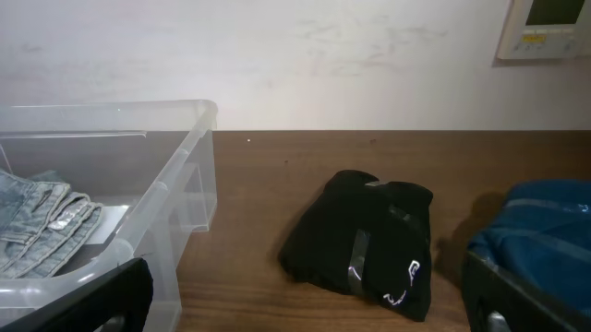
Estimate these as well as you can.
[request] if the hand moves 20 cm straight ahead, does it still fall short of the blue garment at pixel (534, 241)
[reply] No
[request] How far should I advance the hand so its fingertips are level with the black garment at pixel (382, 208) (cm)? Round it.
[reply] Approximately 19 cm.
[request] What's the horizontal offset of the black garment at pixel (382, 208) from the tool tip in this view (cm)? Round it.
[reply] Something like 9 cm right.
